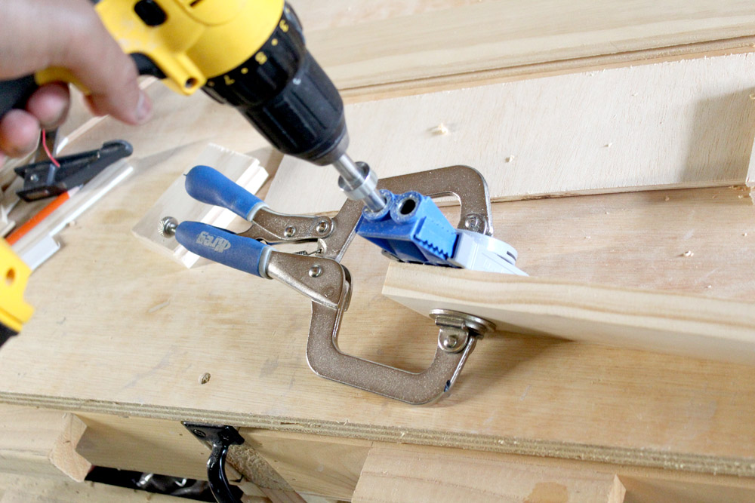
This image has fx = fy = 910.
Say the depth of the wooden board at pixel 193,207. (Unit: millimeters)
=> 784 mm
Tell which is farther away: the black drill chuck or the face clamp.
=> the face clamp
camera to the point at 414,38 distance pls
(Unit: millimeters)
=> 838 mm
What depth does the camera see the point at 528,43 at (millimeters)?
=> 769 mm
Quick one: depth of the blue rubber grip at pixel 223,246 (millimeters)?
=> 658 mm
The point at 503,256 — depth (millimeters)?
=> 601 mm
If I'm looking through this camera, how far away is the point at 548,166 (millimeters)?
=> 671 mm
